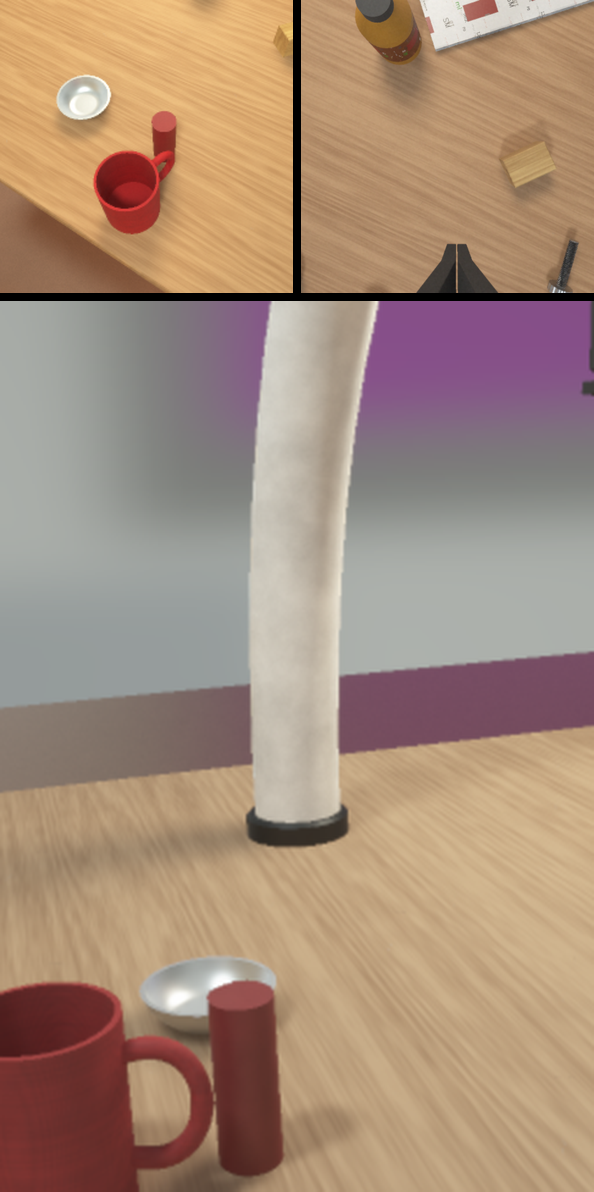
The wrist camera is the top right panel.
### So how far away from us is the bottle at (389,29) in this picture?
~10.9 inches.

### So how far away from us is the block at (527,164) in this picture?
~13.0 inches.

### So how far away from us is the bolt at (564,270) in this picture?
~13.9 inches.

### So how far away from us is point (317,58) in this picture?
~14.8 inches.

